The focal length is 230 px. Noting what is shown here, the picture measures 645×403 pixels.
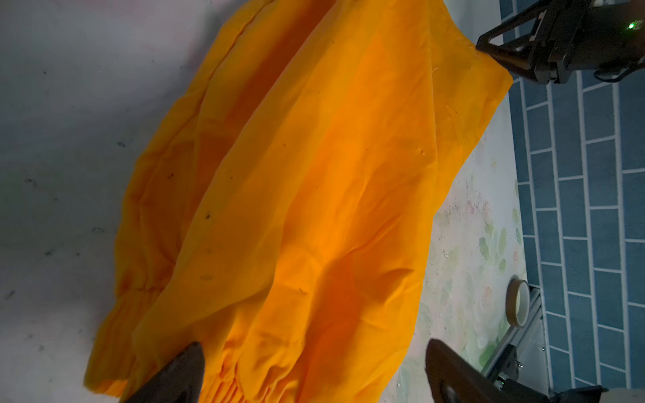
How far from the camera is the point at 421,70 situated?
0.707ft

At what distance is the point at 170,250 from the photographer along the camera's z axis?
124 mm

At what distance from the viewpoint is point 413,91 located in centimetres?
21.4

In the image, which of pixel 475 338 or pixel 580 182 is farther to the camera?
pixel 580 182

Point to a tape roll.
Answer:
(518, 301)

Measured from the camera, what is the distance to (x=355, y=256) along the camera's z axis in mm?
191

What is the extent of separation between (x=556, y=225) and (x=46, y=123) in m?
0.80

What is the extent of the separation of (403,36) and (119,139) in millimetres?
241

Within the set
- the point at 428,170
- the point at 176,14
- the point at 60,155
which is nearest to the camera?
the point at 60,155

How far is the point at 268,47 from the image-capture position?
15.3 cm

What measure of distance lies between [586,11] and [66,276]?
0.47m

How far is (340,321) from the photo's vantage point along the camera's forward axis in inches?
6.84

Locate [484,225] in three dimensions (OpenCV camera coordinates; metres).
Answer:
(0.316, 0.011, 0.418)

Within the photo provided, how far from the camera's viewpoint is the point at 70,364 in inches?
4.75

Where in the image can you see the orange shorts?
(296, 209)

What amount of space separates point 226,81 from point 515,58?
0.34m

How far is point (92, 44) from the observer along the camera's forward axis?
0.12m

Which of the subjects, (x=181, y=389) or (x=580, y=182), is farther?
(x=580, y=182)

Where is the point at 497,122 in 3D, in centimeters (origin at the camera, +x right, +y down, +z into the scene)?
(36.3, -17.9, 44.8)
